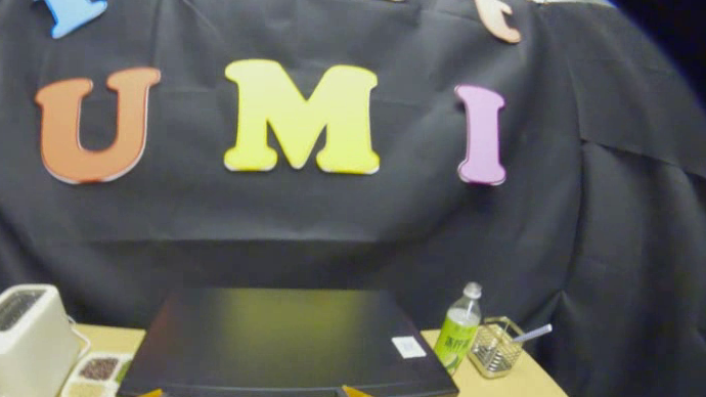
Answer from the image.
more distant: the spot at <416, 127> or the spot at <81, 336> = spot at <416, 127>
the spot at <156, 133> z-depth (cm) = 65.1
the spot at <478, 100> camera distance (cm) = 87.9
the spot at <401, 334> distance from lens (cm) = 36.5
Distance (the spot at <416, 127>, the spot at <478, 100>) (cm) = 24.5
